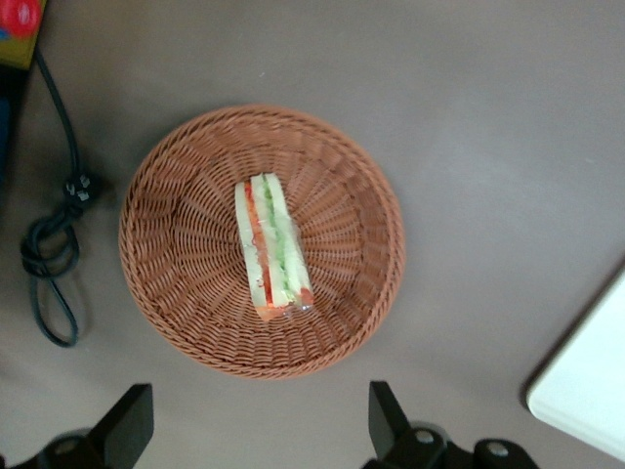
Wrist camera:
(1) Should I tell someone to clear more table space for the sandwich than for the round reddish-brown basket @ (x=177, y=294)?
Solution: no
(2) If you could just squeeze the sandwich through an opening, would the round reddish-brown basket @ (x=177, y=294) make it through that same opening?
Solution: no
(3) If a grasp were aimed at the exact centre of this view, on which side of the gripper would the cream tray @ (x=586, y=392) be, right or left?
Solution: right
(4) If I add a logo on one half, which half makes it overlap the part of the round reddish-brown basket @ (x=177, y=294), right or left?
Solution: left
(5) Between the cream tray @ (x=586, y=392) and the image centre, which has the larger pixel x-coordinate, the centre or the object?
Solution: the object
